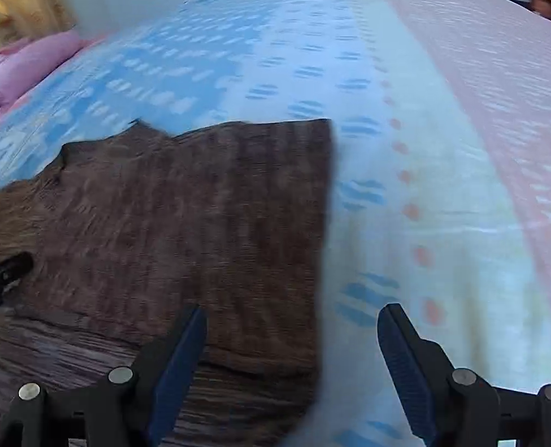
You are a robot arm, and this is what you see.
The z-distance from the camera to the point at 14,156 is 16 inches.
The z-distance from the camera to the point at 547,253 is 5 inches.
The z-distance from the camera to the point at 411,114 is 10 inches.
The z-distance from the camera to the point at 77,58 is 34 inches.
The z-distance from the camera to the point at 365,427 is 4 inches.
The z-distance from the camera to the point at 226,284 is 6 inches.
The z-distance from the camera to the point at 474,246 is 6 inches.
